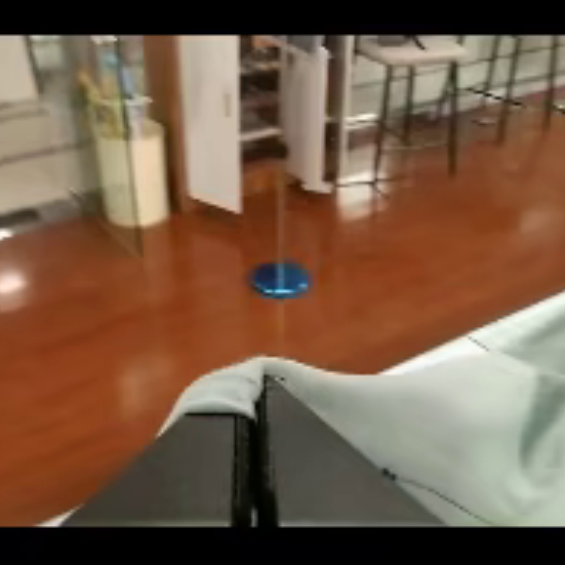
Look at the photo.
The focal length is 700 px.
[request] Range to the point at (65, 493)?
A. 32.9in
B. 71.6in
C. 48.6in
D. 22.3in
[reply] B.
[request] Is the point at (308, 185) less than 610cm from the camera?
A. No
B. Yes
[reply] B.
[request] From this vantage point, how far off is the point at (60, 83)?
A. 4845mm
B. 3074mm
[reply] B.
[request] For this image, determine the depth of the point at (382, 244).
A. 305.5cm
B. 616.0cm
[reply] A.
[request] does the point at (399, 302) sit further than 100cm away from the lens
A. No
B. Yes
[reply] B.
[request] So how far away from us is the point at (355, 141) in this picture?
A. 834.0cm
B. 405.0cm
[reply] B.
